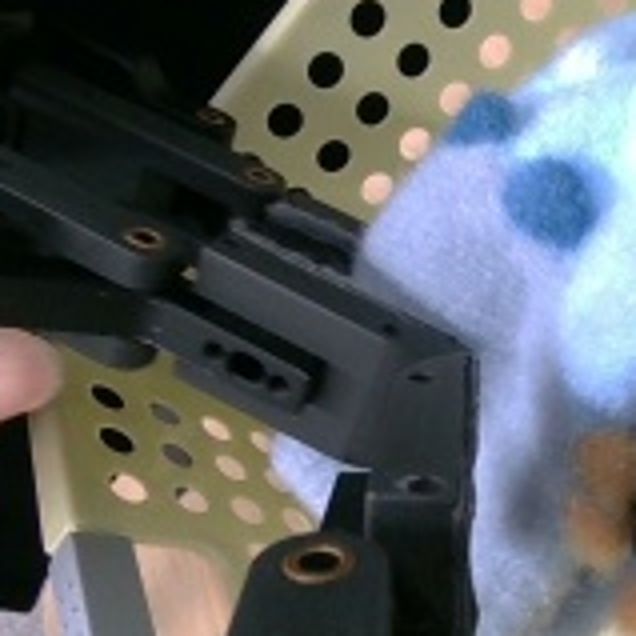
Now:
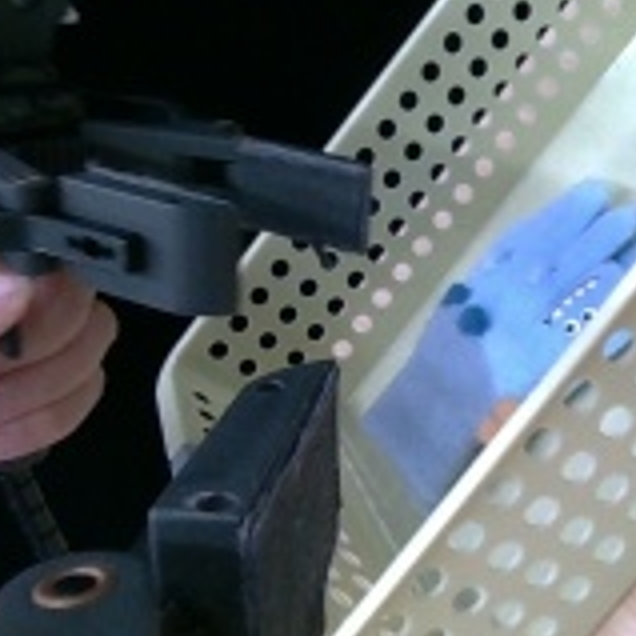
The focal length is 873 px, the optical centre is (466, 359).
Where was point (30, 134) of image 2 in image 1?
moved
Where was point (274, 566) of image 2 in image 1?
on the gripper
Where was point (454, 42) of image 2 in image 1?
out of view
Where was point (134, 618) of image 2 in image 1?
on the gripper
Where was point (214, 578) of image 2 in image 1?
on the gripper
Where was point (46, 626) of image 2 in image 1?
on the gripper
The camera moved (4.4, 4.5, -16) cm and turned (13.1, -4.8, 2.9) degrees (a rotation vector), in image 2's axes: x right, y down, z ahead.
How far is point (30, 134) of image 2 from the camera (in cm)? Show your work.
Match in image 1: it moved, so can't triangulate
Depth by eye ≈ 23.1 cm
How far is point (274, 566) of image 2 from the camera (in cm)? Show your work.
Match in image 1: it moves with the camera, so can't triangulate
Depth by eye ≈ 7.5 cm
